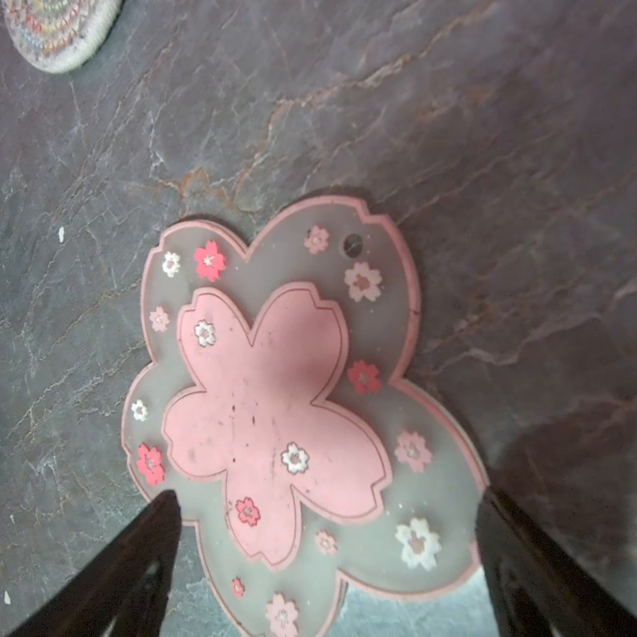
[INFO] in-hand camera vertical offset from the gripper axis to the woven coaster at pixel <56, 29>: 0.122 m up.
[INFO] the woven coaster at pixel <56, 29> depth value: 0.168 m.
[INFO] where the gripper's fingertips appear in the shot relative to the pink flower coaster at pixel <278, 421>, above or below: Below.
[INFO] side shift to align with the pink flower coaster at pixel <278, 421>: 0.015 m to the left.
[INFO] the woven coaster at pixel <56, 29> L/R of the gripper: Left.
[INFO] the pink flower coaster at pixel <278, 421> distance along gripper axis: 0.037 m.
